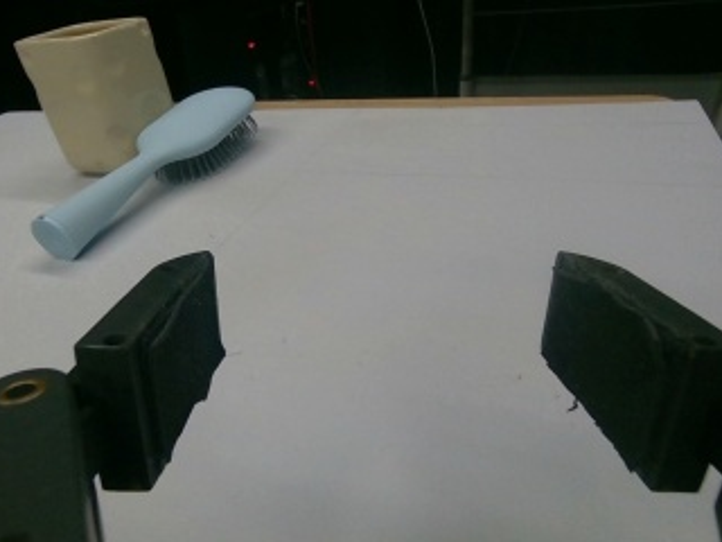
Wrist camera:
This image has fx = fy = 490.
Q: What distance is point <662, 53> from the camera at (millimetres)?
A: The depth is 1425 mm.
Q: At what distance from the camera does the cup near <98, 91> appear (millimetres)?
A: Depth: 352 mm.
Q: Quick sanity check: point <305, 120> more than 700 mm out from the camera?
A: no
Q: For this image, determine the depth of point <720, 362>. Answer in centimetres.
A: Roughly 6.8 cm.
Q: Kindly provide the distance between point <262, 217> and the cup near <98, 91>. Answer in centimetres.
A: 17.0 cm
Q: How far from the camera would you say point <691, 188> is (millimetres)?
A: Depth: 281 mm.
